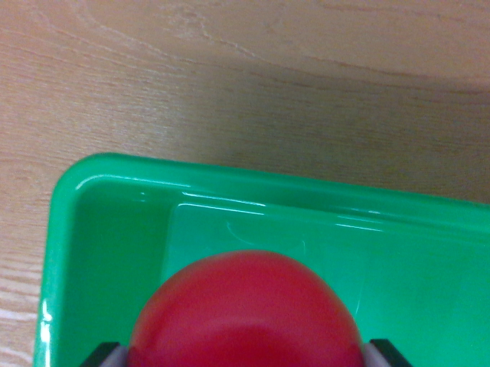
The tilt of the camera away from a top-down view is 6 degrees.
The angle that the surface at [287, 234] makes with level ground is 1 degree.
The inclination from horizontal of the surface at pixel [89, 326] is 81 degrees.
